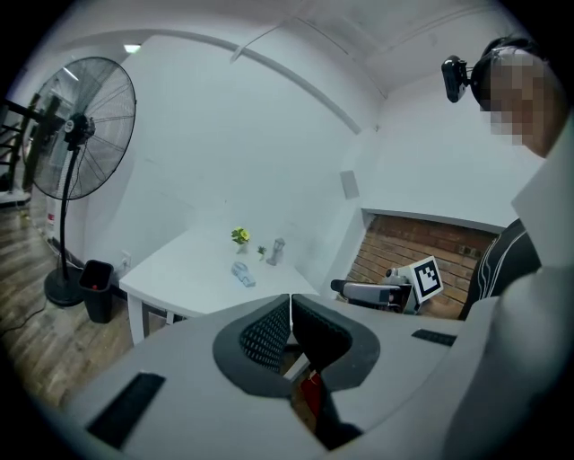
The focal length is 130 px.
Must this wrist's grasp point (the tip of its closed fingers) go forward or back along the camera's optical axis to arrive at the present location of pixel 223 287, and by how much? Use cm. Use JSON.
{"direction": "forward", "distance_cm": 31.3}

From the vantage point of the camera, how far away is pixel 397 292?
6.90 inches

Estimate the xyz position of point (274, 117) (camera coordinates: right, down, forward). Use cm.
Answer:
(-8.7, -76.4, 75.9)

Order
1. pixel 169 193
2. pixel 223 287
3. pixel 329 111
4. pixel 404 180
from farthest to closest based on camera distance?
1. pixel 329 111
2. pixel 404 180
3. pixel 169 193
4. pixel 223 287

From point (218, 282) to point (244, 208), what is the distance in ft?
1.62

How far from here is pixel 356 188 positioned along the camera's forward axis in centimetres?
94.3

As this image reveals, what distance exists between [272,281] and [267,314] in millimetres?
607

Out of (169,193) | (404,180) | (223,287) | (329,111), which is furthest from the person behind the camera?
(329,111)

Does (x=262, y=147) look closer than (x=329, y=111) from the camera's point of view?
Yes

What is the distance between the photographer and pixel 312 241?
103.6 cm

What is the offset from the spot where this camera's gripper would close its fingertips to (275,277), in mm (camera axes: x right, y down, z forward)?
(-73, 204, 604)

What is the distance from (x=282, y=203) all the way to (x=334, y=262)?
57.7 cm

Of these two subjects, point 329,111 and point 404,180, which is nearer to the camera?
point 404,180

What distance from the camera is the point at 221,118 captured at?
64.4cm

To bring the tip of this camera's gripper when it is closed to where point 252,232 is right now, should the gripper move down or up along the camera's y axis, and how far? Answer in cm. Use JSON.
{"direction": "up", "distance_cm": 4.0}

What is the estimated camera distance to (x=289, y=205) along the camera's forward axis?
0.91 m

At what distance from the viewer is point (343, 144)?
98.9cm

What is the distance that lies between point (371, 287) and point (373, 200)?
909mm

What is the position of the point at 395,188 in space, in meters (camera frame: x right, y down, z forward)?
(0.725, -0.283, 0.754)

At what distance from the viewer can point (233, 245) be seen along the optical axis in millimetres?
822

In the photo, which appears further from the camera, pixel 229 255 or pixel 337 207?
pixel 337 207

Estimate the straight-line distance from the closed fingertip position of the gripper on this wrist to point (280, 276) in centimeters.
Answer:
68.0

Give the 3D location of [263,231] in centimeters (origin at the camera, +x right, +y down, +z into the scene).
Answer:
(-16.1, 0.8, 88.3)

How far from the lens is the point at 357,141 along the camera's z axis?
0.96 m

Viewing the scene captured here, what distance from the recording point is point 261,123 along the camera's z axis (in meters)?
0.74

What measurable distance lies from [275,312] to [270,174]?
86.0cm

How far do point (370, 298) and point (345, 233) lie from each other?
2.742 feet
